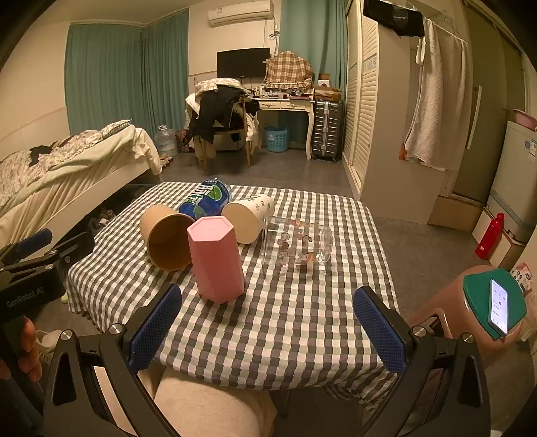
How broad is the pink hexagonal cup at (217,264)? Roughly 5.6 cm.
quick check: the white paper cup at (247,214) or the pink hexagonal cup at (217,264) closer to cam? The pink hexagonal cup.
